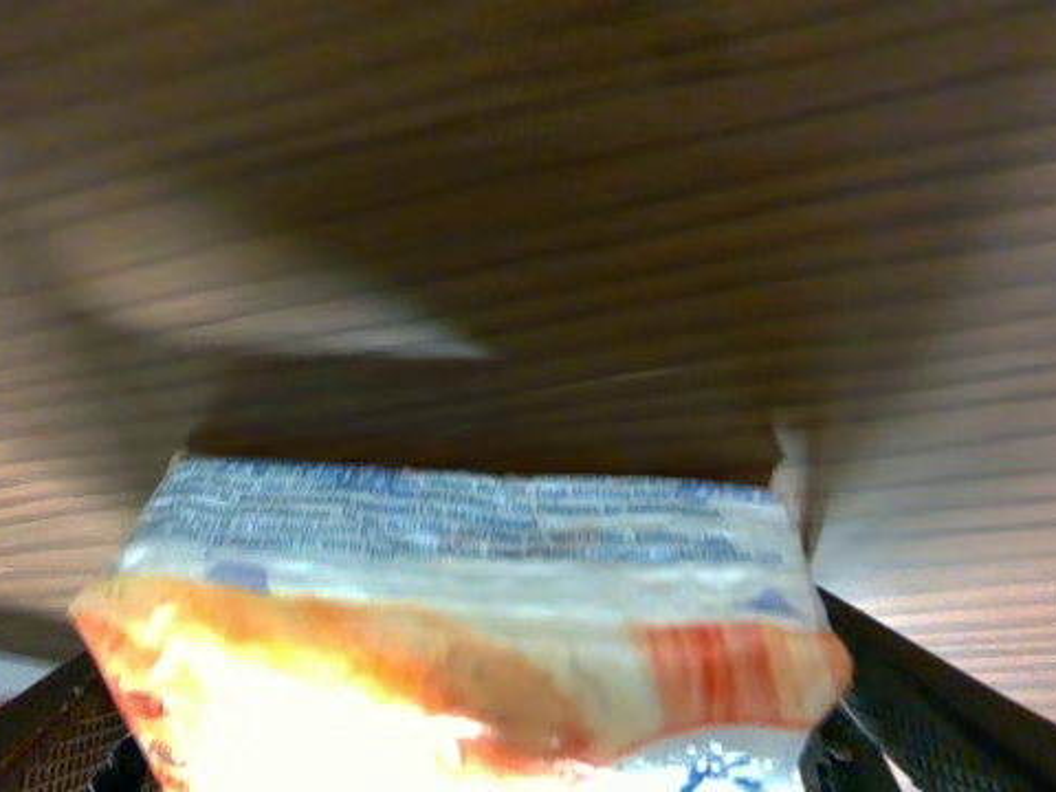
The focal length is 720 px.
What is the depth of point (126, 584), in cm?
7.0
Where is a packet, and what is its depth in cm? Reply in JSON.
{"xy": [366, 625], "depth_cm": 6.9}
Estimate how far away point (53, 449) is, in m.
0.091
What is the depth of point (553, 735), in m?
0.067
